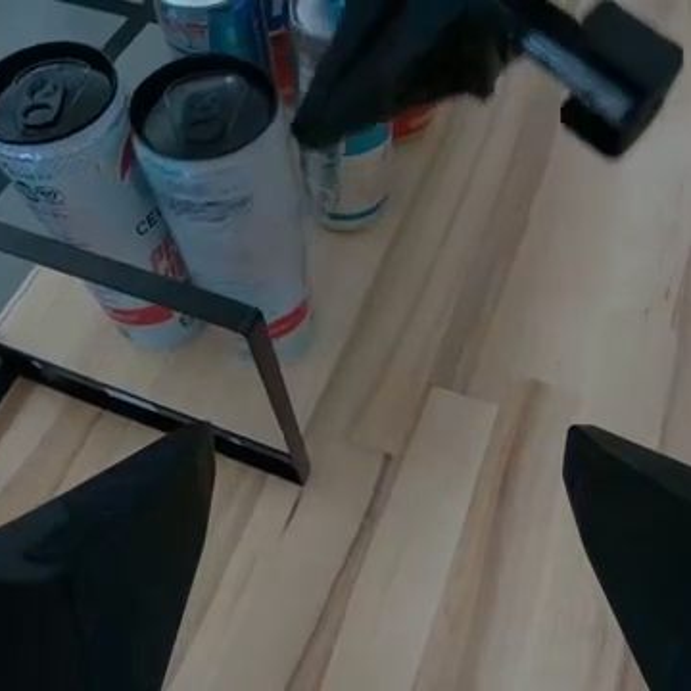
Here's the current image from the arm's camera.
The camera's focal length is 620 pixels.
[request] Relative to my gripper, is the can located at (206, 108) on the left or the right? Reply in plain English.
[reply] Horizontally, the can located at (206, 108) is offset from the gripper to the left.
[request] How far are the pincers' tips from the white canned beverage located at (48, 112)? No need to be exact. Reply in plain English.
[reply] Measured at the fingertips, my distance to the white canned beverage located at (48, 112) is 20 cm.
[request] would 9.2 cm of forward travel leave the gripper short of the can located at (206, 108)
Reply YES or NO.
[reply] YES.
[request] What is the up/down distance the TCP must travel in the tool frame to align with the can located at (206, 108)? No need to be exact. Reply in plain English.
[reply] Looking through the wrist camera, the vertical separation between the gripper's forward line and the can located at (206, 108) is 6 cm up.
